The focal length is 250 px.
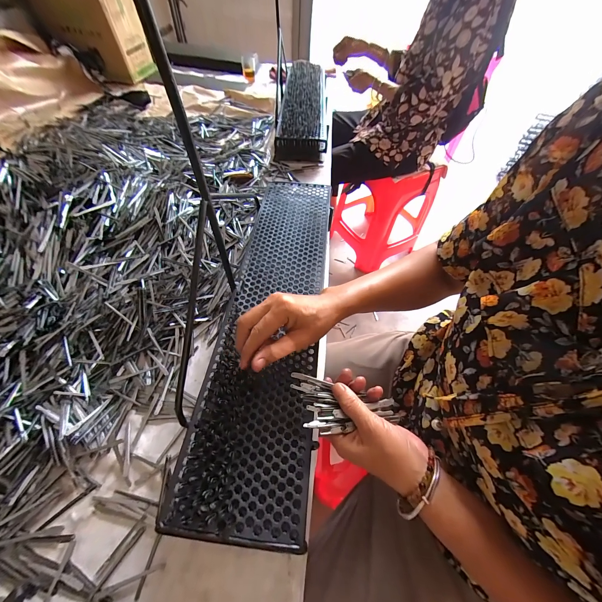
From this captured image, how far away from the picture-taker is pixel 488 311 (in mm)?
209

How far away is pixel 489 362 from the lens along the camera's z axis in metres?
0.230

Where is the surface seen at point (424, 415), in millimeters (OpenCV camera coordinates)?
(152, 141, 312)

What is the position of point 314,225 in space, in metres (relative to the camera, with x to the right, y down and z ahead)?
(0.027, -0.148, 0.492)

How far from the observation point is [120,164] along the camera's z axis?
1.713 feet

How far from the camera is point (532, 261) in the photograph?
0.686ft

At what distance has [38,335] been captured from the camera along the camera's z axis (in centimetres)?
35.4

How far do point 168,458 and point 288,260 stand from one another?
331mm

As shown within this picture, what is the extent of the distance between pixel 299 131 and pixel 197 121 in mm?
388

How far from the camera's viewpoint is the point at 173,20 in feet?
5.259

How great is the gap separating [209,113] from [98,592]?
1.170 m

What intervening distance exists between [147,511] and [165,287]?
0.310 meters

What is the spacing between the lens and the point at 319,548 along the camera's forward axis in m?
0.371

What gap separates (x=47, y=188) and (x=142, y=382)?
0.366 metres

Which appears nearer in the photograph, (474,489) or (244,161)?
(474,489)

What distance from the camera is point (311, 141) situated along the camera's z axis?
714mm

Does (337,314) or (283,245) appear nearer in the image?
(337,314)

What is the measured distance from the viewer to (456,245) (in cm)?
32.1

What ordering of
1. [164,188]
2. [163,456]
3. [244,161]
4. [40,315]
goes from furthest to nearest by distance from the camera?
[244,161] → [164,188] → [40,315] → [163,456]

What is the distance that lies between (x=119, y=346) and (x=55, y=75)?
114.1 cm

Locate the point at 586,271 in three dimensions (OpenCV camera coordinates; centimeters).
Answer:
(20.1, -2.1, 17.8)

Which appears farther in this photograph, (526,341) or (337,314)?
(337,314)

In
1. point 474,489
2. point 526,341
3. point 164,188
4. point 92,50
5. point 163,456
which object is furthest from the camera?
point 92,50
